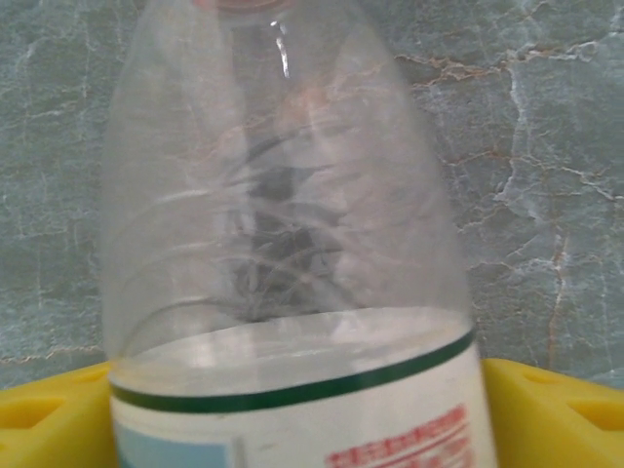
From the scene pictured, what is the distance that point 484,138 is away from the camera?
0.361 feet

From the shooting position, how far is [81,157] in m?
0.107

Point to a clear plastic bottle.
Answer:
(284, 224)

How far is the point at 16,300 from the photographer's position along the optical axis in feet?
0.341

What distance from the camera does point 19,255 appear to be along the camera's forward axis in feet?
0.344

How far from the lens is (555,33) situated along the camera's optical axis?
0.113 m

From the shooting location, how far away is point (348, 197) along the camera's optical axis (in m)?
0.107

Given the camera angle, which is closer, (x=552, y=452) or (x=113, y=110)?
(x=552, y=452)

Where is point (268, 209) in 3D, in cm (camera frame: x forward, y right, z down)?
(10.5, -1.1, -0.7)

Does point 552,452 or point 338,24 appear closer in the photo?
point 552,452

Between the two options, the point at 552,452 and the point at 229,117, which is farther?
the point at 229,117

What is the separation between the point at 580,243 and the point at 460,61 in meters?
0.063

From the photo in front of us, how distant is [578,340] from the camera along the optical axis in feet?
0.347

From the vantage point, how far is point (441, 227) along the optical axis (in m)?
0.108

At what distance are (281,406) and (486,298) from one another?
3.05 inches

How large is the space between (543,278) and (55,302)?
0.445 ft

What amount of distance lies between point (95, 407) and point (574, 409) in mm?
88

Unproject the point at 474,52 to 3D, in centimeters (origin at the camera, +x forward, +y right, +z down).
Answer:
(11.2, 4.9, -5.4)
